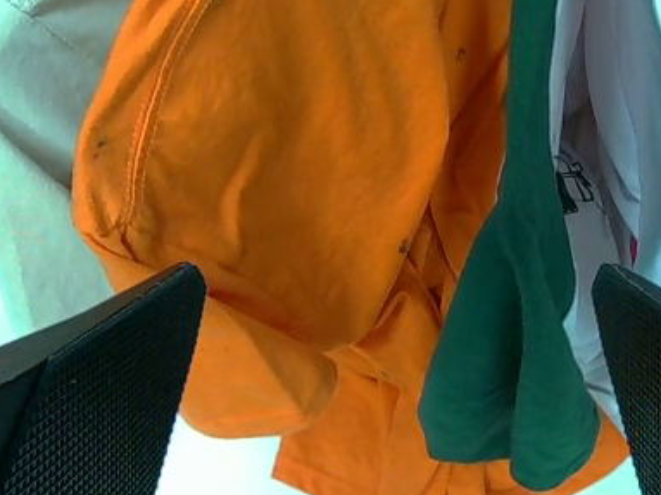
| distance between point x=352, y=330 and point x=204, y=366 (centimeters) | 13.7 |
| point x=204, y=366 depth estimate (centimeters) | 32.1 |
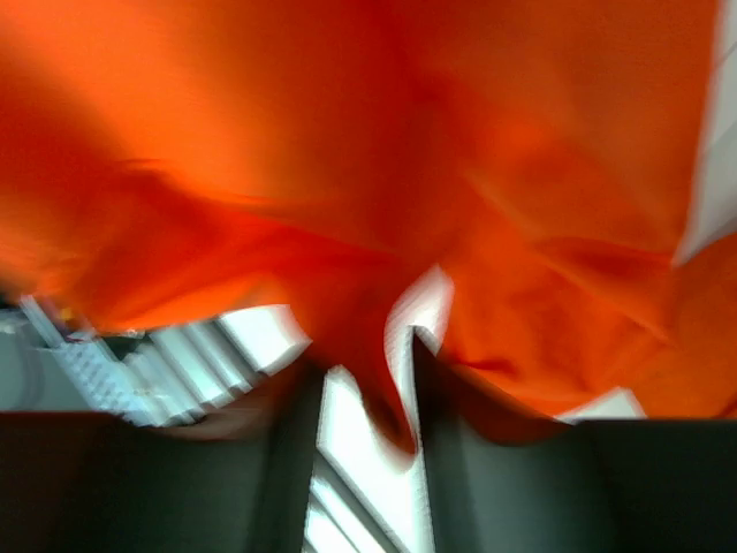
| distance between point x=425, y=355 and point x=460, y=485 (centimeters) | 5.2 |
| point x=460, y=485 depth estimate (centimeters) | 6.9 |
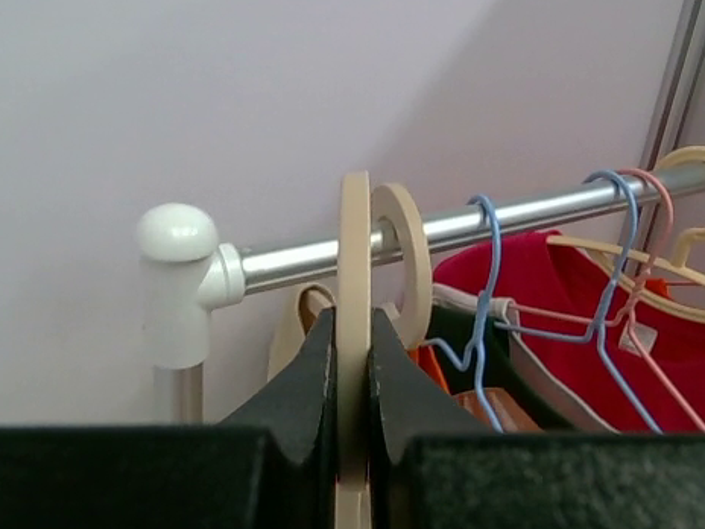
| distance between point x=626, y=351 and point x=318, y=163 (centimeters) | 29.9 |
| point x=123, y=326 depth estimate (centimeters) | 50.8 |
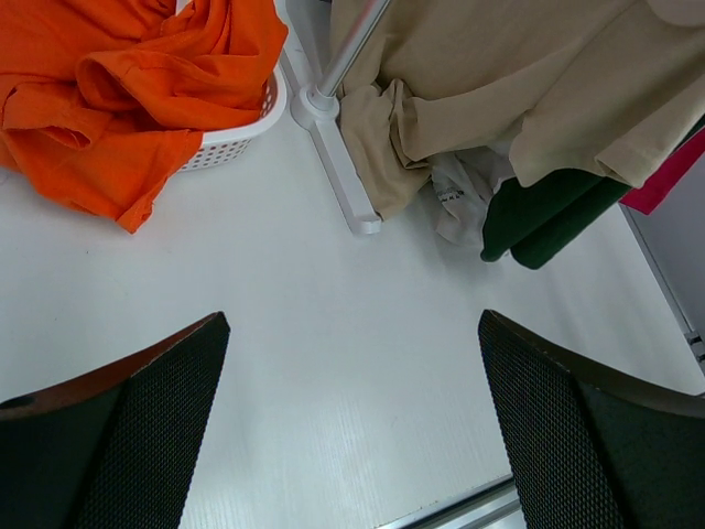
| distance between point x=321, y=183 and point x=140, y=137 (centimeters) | 21.4 |
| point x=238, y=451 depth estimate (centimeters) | 36.6 |
